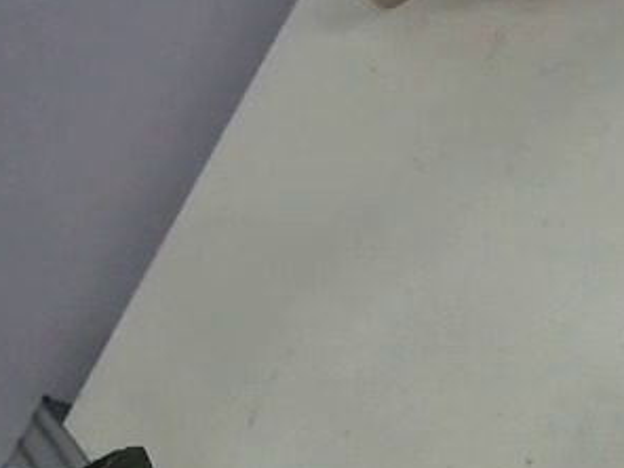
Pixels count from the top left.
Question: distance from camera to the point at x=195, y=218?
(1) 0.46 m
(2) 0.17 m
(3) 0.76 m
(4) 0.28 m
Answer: 3

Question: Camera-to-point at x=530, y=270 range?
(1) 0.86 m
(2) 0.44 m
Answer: 2

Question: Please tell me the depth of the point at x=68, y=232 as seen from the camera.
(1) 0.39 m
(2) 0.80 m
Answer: 2

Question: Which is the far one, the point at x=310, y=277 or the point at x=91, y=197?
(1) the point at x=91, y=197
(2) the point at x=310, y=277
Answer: 1

